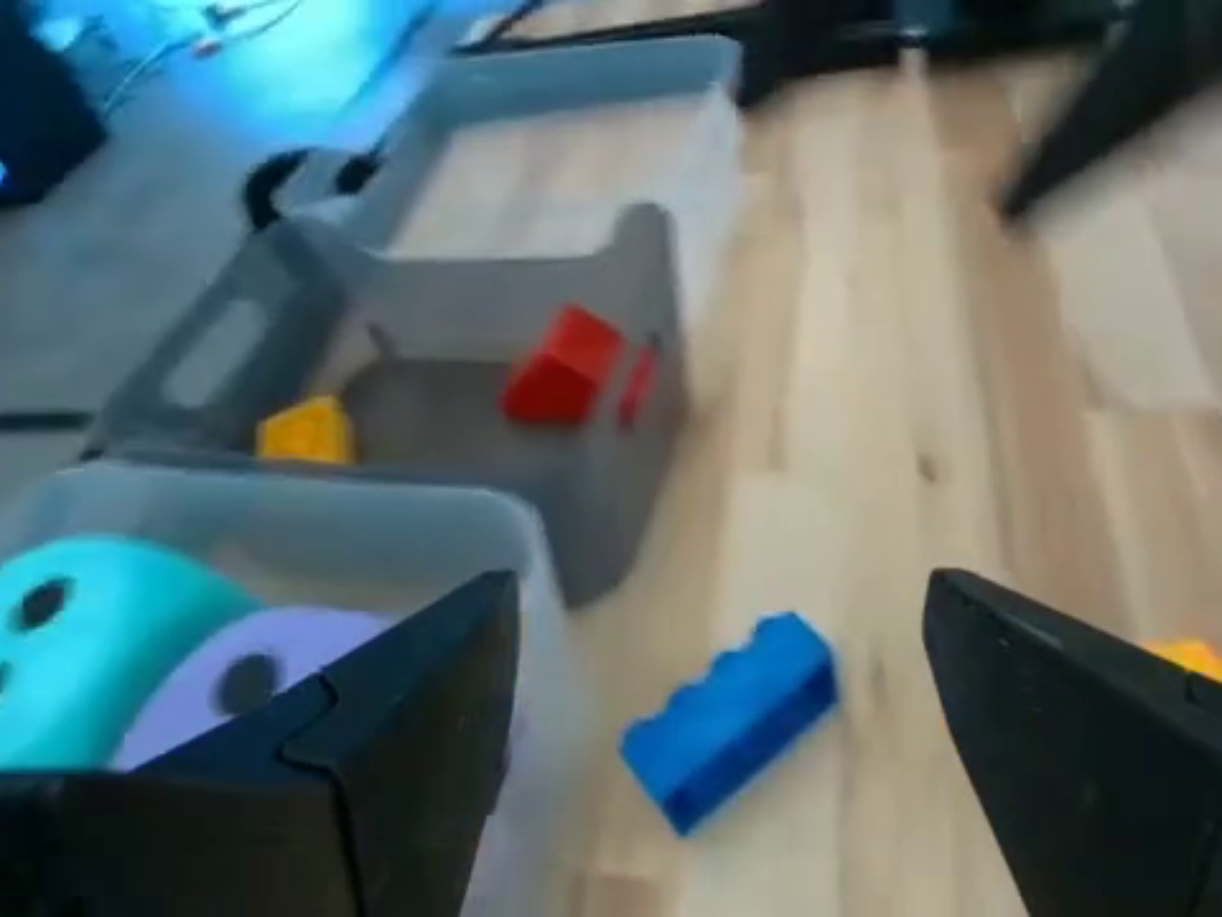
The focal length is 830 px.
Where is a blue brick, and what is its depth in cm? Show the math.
Location: (729, 722)
Edges: (645, 791), (823, 643)
Size in pixels = sqrt((823 - 645)^2 + (791 - 643)^2) = 231 px
Physical size ≈ 6.4 cm
Distance from the camera = focal length * physical size / size in pixels = 830 * 6.4 / 231 = 23.0 cm
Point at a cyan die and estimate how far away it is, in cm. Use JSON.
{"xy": [26, 648], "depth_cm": 22.0}
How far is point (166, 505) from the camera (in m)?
0.277
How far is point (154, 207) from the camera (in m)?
2.643
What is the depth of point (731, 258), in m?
0.412
